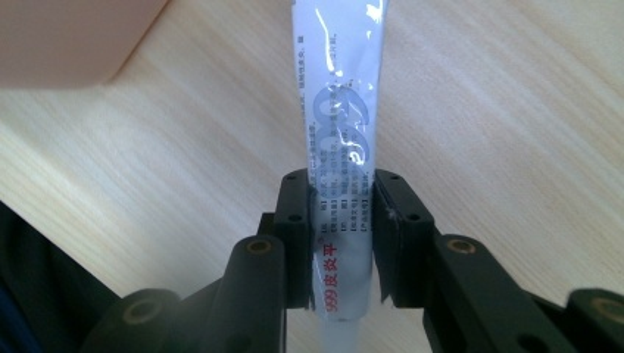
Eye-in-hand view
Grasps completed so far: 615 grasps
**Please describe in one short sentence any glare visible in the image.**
Bright reflections are visible on the glossy surface of the tube, chiefly towards the top of the image.

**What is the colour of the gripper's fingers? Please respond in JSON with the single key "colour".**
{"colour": "black"}

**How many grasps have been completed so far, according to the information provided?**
A total of 615 grasps have been completed so far.

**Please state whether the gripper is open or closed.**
Closed on an object

**Please report the distance between the lens and the point at (140,252). Answer in mm. A rough figure will do.**
about 160mm

**depth from camera for the point at (168,33)
Answer in mm. A rough figure will do.**
about 135mm

**Say whether the point at (368,336) sits closer to the lens than the slim white tube at (342,133) does.**
no

